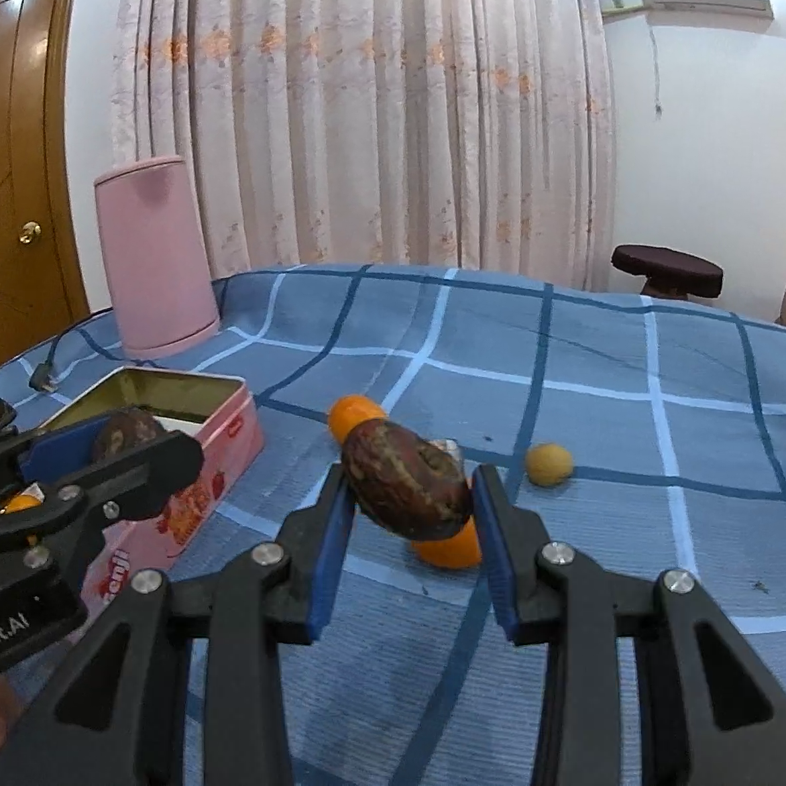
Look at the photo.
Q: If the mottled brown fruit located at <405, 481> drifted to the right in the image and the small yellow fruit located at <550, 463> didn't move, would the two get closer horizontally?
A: Yes.
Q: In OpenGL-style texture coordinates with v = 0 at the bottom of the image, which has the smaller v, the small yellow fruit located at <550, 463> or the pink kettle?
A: The small yellow fruit.
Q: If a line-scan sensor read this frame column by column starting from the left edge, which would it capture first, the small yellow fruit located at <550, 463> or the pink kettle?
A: The pink kettle.
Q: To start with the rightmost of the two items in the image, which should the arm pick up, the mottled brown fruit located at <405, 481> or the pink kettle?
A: The mottled brown fruit.
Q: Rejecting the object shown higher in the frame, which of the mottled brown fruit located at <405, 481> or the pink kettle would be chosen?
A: The mottled brown fruit.
